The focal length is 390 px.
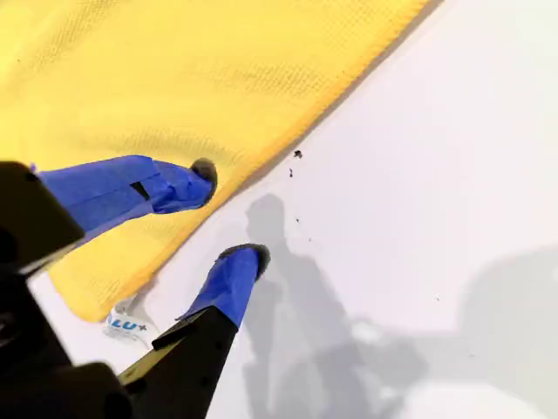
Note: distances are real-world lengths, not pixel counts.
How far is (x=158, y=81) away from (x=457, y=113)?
139mm

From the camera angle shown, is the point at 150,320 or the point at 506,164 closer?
the point at 506,164

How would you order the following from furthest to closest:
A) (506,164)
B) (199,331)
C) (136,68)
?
1. (136,68)
2. (506,164)
3. (199,331)

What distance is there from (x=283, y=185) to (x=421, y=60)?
0.075 m

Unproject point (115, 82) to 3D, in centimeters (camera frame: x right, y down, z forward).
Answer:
(-8.8, -6.7, 20.9)

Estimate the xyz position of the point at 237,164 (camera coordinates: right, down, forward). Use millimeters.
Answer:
(-20, -20, 176)

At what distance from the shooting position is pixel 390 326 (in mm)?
162

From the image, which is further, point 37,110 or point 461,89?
point 37,110

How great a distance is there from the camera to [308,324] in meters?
0.175

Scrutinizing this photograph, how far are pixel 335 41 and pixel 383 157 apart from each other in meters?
0.051

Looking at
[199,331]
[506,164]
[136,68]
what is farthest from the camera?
[136,68]

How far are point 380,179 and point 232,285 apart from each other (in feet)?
0.272

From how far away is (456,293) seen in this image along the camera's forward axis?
15.2 centimetres

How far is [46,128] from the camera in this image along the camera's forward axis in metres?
0.231

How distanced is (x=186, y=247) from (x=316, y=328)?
75 mm

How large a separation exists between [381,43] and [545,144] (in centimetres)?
7.1

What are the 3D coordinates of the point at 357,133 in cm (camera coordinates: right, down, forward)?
(3.2, -3.2, 16.6)

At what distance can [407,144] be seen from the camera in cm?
16.0

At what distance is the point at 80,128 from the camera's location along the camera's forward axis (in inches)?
8.51

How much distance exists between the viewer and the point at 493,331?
148 millimetres

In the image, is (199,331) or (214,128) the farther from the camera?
(214,128)

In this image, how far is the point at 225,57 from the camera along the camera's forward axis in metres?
0.176

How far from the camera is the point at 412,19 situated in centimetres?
15.5
